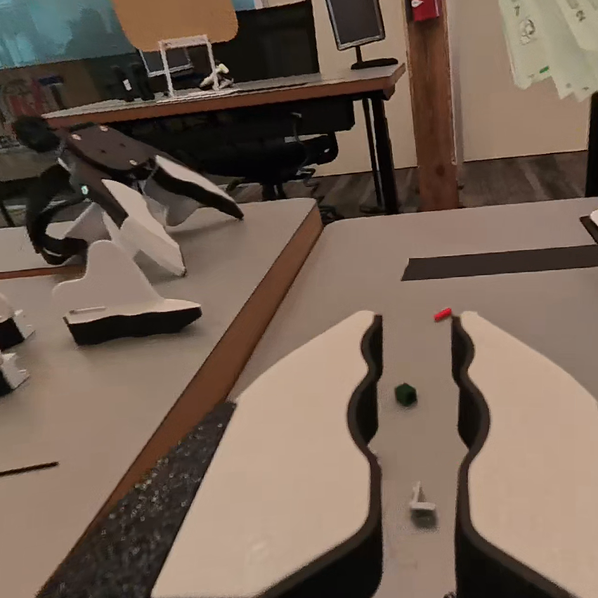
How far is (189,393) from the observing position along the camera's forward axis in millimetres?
288

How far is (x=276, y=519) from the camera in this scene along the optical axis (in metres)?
0.073

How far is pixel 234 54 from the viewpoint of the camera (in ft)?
8.688

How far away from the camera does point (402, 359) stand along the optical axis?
316mm

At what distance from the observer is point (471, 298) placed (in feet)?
1.214

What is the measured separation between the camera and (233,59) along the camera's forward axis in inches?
104.55

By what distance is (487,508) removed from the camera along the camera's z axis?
67mm

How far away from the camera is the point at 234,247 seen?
49.2 centimetres

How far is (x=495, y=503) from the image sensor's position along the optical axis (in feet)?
0.222
